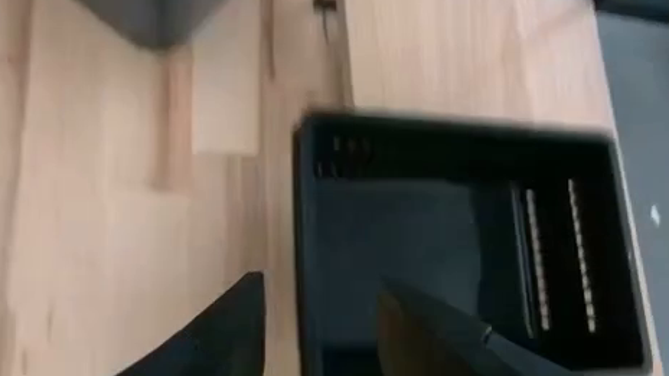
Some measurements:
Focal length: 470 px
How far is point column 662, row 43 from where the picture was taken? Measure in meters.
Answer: ~1.721 m
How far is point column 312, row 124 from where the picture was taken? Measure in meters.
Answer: ~0.226 m
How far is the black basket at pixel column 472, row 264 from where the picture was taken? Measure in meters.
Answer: ~0.305 m
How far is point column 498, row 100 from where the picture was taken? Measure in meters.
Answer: ~0.310 m
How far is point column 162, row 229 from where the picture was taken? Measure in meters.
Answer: ~0.259 m
